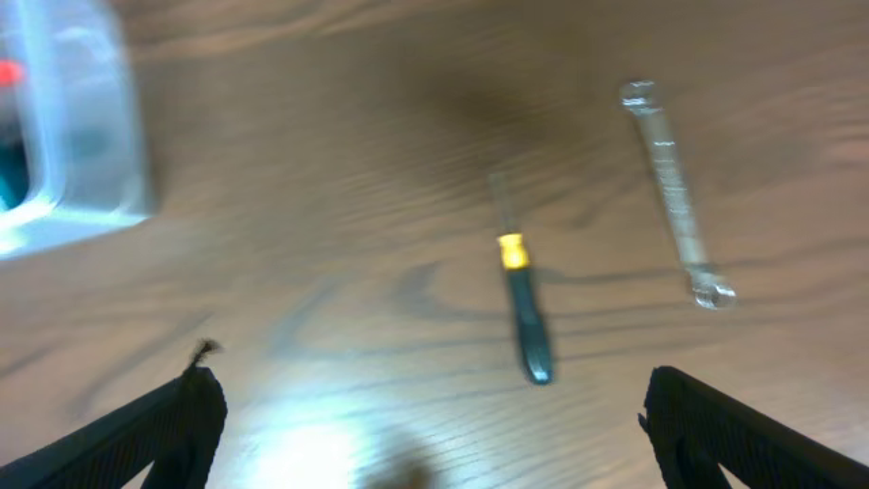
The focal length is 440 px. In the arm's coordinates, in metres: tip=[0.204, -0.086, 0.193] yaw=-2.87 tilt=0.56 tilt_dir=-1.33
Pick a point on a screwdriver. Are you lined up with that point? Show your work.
Screwdriver: pixel (532, 334)
Going straight down, the gripper lands at: (424, 334)
Gap right in the image: about 0.070 m
Gap up in the image: about 0.001 m
Image right, in the arm's axes = (cos(yaw), sin(yaw)) = (cos(-2.87), sin(-2.87)) = (-0.963, -0.268)
Image up, in the arm's axes = (-sin(yaw), cos(yaw)) = (0.268, -0.963)
Move = gap right * image right + gap up * image up = 0.070 * (-0.963, -0.268) + 0.001 * (0.268, -0.963) = (-0.067, -0.020) m
Target = tip + move = (0.204, -0.086) + (-0.067, -0.020) = (0.137, -0.106) m
Distance to move = sqrt((-0.067)^2 + (-0.020)^2) = 0.070 m
Lined up (within 0.02 m)? 0.070 >= 0.02, so no
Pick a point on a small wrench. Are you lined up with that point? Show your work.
Small wrench: pixel (713, 292)
Going straight down, the gripper lands at: (424, 334)
Gap right in the image: about 0.197 m
Gap up in the image: about 0.030 m
Image right, in the arm's axes = (cos(yaw), sin(yaw)) = (cos(-2.87), sin(-2.87)) = (-0.963, -0.268)
Image up, in the arm's axes = (-sin(yaw), cos(yaw)) = (0.268, -0.963)
Move = gap right * image right + gap up * image up = 0.197 * (-0.963, -0.268) + 0.030 * (0.268, -0.963) = (-0.182, -0.082) m
Target = tip + move = (0.204, -0.086) + (-0.182, -0.082) = (0.022, -0.168) m
Distance to move = sqrt((-0.182)^2 + (-0.082)^2) = 0.200 m
Lined up (within 0.02 m)? 0.200 >= 0.02, so no
